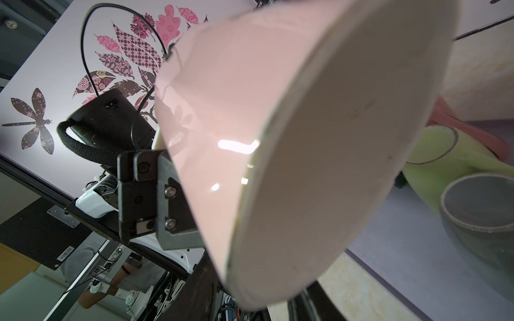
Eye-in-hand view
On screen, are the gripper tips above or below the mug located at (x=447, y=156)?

Below

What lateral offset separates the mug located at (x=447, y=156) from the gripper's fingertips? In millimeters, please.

Right 210 millimeters

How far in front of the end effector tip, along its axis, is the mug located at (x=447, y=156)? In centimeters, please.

Around 11.1 centimeters

